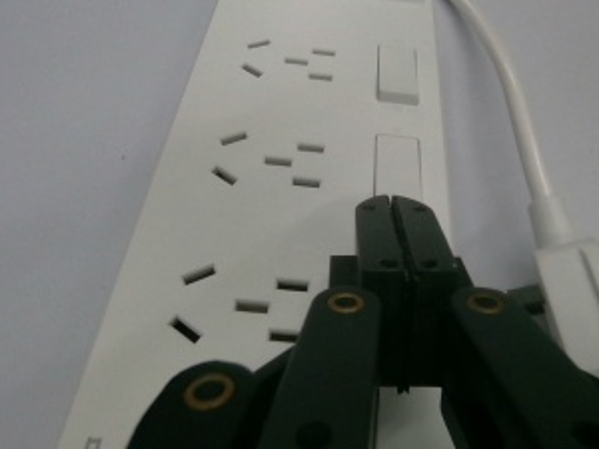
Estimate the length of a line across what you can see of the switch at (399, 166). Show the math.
Actual size ≈ 1.3 cm
Opposite edges: (377, 165), (420, 167)
Apparent size = √((420 − 377)² + (167 − 165)²) = 43 px
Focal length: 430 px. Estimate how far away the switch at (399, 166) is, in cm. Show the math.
Depth = focal length × actual size / apparent size = 430 × 1.3 / 43 = 13.0 cm
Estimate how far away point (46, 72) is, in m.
0.168
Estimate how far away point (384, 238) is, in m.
0.085
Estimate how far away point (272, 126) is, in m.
0.132
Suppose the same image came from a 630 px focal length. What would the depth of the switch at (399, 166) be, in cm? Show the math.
Depth = focal length × actual size / apparent size = 630 × 1.3 / 43 = 19.0 cm
